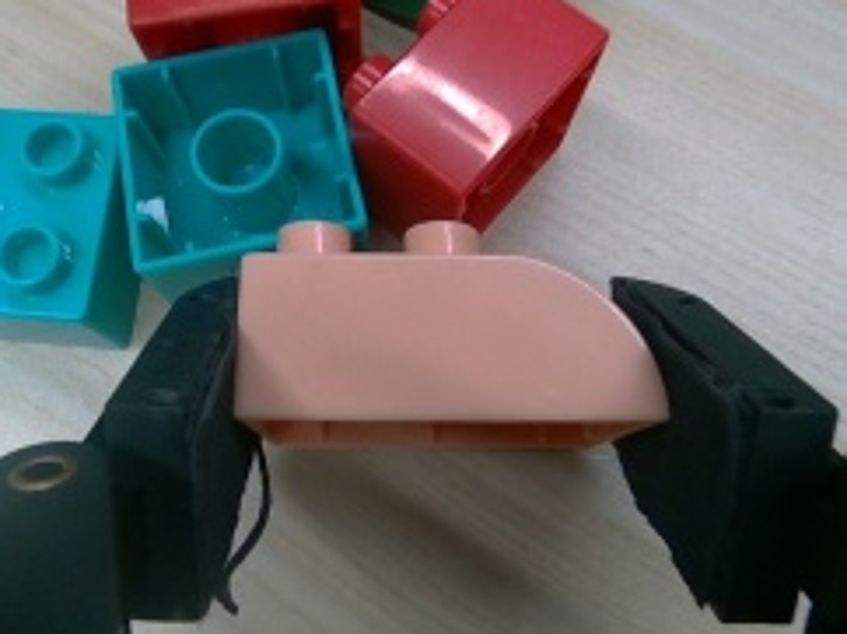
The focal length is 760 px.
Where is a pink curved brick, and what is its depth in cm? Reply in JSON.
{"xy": [442, 341], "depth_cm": 7.5}
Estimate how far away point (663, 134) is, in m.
0.131
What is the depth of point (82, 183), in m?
0.110
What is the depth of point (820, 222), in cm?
12.5
